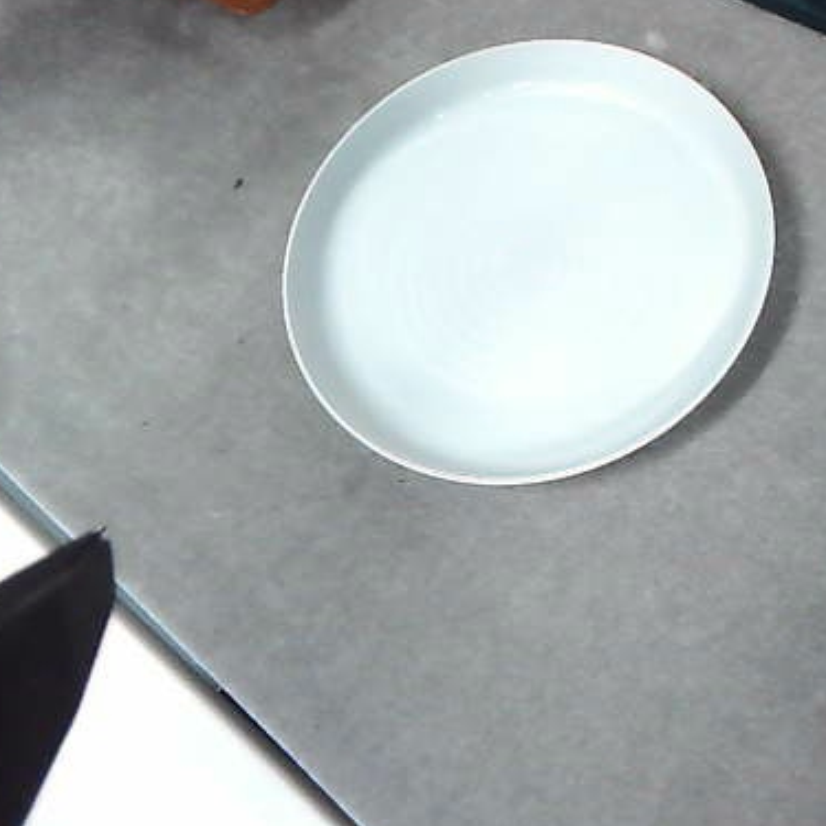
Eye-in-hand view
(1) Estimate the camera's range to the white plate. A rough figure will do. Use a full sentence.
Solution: The distance from the camera to the white plate is 383mm.
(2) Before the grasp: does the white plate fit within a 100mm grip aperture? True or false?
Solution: False
